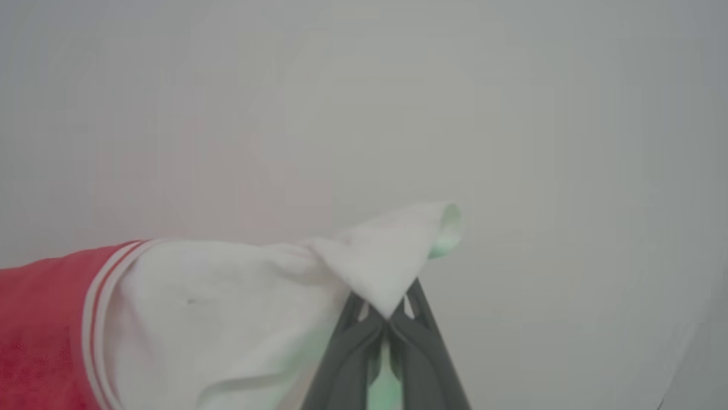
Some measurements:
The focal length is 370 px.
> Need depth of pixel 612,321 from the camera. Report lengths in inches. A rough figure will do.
12 in
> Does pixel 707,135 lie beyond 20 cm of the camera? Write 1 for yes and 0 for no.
1
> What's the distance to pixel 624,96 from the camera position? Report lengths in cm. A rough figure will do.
28 cm
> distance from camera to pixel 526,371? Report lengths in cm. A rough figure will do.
33 cm
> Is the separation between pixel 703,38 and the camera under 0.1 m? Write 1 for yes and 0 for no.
0
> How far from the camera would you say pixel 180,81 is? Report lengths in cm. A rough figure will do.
28 cm
